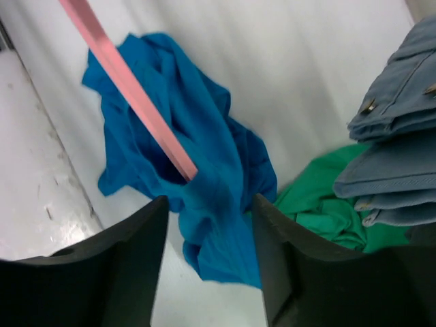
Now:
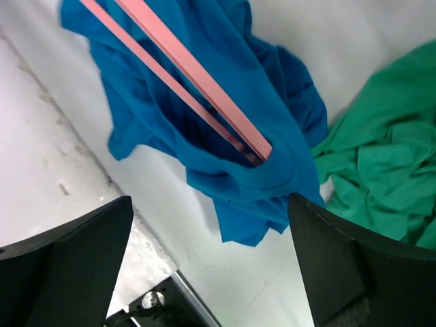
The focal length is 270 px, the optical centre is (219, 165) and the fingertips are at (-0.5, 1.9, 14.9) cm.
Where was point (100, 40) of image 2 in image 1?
[111, 100]
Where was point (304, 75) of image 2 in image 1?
[263, 152]
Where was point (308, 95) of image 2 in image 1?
[264, 168]
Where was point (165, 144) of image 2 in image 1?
[147, 188]
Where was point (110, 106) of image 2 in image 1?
[106, 151]
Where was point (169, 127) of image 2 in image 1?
[150, 168]
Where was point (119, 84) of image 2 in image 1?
[119, 135]
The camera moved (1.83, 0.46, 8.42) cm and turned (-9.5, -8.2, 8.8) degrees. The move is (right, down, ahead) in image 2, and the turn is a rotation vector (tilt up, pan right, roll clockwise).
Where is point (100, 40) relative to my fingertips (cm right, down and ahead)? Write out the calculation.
Same point in image 1: (111, 100)
Lens distortion: small
Corrected for the turn = (111, 100) rotated by (9.5, 8.2, -8.8) degrees = (138, 70)
Disparity in x = 138 − 100 = 38 px
Pixels from centre = 138 − 219 = -81 px
Depth = (focal length × move right − pixels from centre × move ahead) ÷ disparity = (270 × 1.83 − (-81) × 8.42) ÷ 38 = (494.1 − (-682.02)) ÷ 38 = 1176.12 ÷ 38 = 31.0 cm
Right of the camera ≈ -13.9 cm
Down from the camera ≈ -14.6 cm
From the fingertips = (right, down, depth) − fingertips = (-13.9, -14.6, 31.0) − (-0.5, 1.9, 14.9) = (-13.4, -16.5, 16.1) cm
Would the fingertips close on that exact spot? no
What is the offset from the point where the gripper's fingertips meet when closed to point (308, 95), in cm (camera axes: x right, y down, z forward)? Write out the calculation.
Same point in image 1: (264, 168)
Lens distortion: small
Corrected for the turn = (264, 168) rotated by (9.5, 8.2, -8.8) degrees = (302, 112)
Disparity in y = 112 − 95 = 17 px
Pixels from centre = 112 − 165 = -53 px
Depth = (focal length × move down − pixels from centre × move ahead) ÷ disparity = (270 × 0.46 − (-53) × 8.42) ÷ 17 = (124.2 − (-446.26)) ÷ 17 = 570.46 ÷ 17 = 33.6 cm
Right of the camera = (x − centre x) × depth ÷ focal length = (308 − 219) × 33.6 ÷ 270 = 11.1 cm
Down from the camera = (y − centre y) × depth ÷ focal length = (95 − 165) × 33.6 ÷ 270 = -8.7 cm
From the fingertips = (right, down, depth) − fingertips = (11.1, -8.7, 33.6) − (-0.5, 1.9, 14.9) = (11.6, -10.6, 18.7) cm
Would the fingertips close on that exact spot? no
